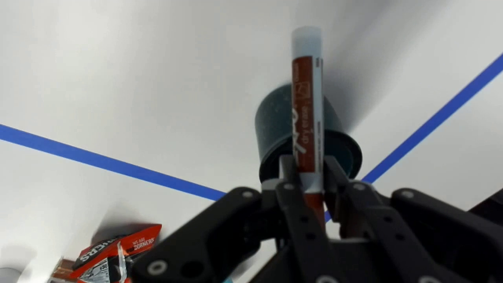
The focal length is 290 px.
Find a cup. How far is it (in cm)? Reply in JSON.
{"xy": [274, 117], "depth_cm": 30.9}
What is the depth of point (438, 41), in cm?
31.8
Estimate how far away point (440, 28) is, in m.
0.309
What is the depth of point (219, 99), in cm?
34.0
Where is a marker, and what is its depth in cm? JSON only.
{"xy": [307, 114], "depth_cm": 15.5}
